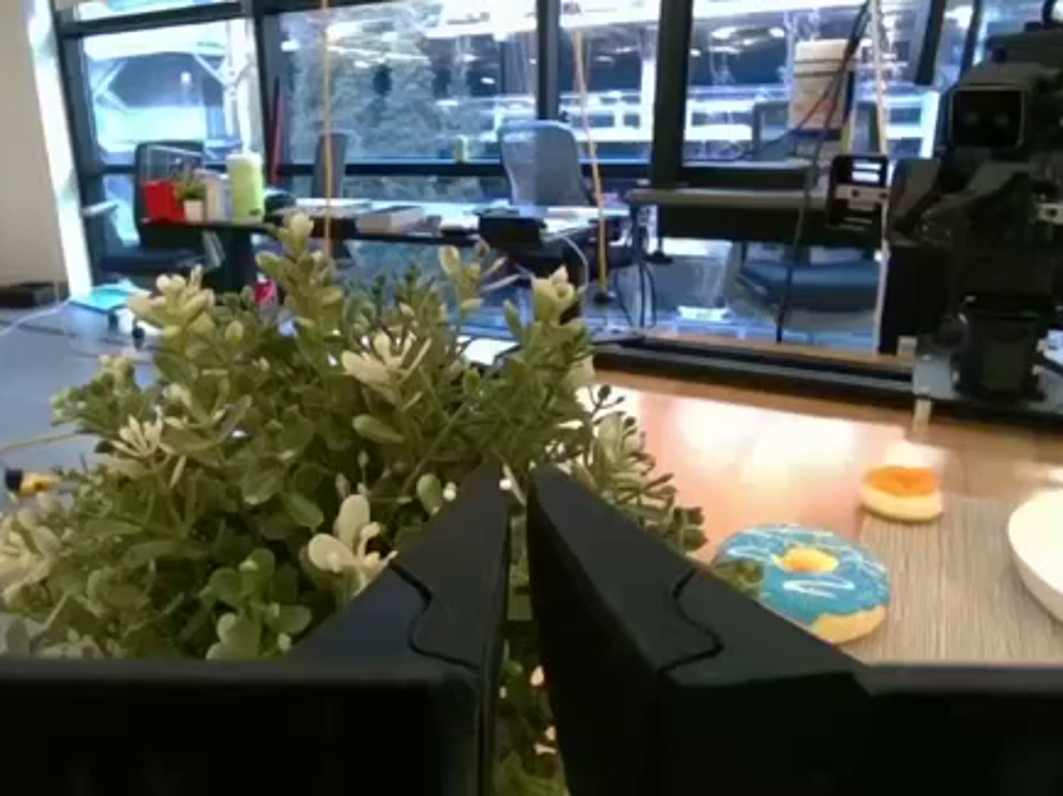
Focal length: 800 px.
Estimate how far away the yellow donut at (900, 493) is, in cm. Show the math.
True size ≈ 5.2 cm
Edges: (860, 493), (939, 493)
Size in the image = 939 - 860 = 79 px
Depth = focal length × true size / size in the image = 800 × 5.2 / 79 = 52.7 cm
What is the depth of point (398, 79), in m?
3.692
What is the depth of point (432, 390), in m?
0.176
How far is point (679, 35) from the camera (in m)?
1.108
